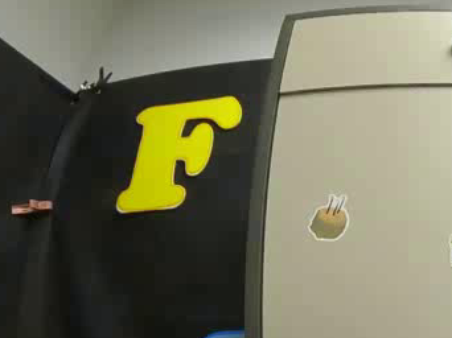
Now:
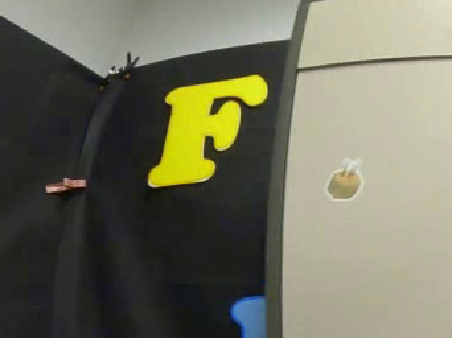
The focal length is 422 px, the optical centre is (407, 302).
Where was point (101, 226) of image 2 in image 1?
[67, 251]
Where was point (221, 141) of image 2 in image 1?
[192, 166]
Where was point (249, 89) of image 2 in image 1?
[223, 111]
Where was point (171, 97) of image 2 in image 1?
[142, 116]
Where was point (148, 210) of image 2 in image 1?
[116, 236]
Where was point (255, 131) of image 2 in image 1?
[228, 156]
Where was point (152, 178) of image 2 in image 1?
[121, 203]
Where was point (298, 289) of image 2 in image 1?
[279, 331]
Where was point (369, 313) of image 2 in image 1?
out of view
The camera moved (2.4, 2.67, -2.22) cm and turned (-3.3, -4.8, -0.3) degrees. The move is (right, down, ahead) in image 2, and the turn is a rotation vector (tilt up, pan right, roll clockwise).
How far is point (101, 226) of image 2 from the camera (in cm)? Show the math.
Same point in image 1: (67, 251)
Lens distortion: too large to triangulate
Depth by eye ≈ 81.8 cm
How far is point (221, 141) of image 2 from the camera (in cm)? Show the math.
Same point in image 1: (192, 166)
Lens distortion: too large to triangulate
Depth by eye ≈ 82.4 cm
